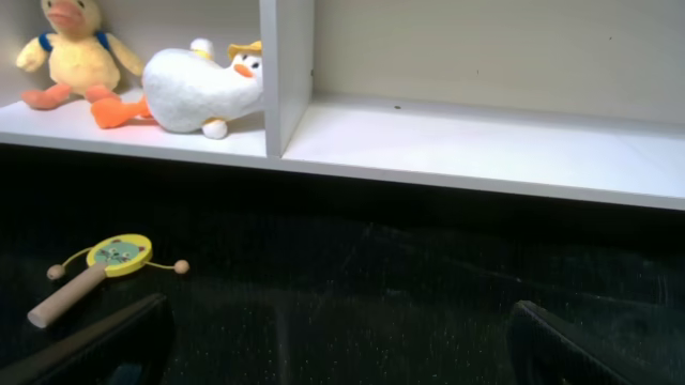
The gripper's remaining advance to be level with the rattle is 17 cm.
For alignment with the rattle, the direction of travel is left.
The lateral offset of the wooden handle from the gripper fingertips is 21 cm to the left.
